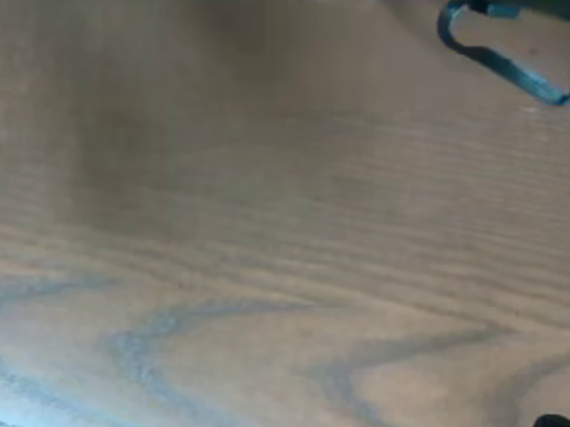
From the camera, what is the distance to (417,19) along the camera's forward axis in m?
0.409

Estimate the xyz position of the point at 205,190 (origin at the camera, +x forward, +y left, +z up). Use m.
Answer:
(0.364, 0.044, 0.012)

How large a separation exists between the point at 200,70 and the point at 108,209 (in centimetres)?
9.2

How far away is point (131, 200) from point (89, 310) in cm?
6.1

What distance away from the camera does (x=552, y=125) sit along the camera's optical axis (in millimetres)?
421

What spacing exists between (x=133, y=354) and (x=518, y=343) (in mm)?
211

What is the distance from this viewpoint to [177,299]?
35.3cm

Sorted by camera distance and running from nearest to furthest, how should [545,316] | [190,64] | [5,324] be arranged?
[5,324] → [190,64] → [545,316]

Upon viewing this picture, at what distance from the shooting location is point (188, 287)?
1.165 feet

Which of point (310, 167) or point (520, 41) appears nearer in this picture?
point (310, 167)

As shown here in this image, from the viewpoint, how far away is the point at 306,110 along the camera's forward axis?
0.385m

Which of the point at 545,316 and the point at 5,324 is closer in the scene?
the point at 5,324

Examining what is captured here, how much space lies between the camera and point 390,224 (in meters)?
0.388

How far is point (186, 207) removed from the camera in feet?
1.182

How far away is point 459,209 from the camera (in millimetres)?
399

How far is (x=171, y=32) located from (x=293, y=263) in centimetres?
14.3

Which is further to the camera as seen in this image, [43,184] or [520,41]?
[520,41]

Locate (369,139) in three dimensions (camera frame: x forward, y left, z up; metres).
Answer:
(0.391, -0.045, 0.041)

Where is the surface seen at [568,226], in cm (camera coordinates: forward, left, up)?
(41.4, -15.9, -0.7)

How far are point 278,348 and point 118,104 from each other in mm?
155

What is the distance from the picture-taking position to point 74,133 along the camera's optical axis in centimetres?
35.0

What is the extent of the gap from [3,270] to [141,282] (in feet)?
0.234

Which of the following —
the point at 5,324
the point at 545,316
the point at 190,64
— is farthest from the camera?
the point at 545,316
